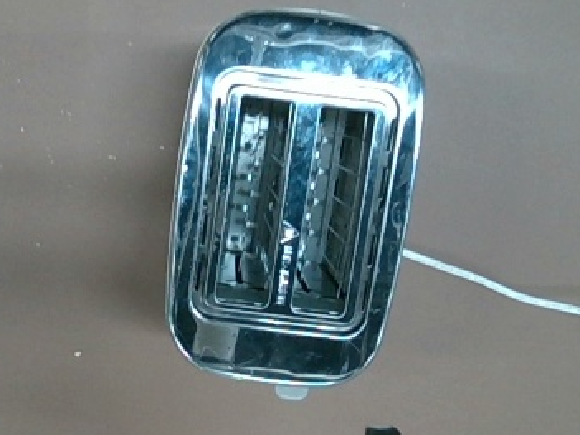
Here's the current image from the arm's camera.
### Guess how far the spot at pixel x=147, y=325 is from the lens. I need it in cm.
60.4

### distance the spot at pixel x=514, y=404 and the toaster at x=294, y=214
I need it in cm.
36.5

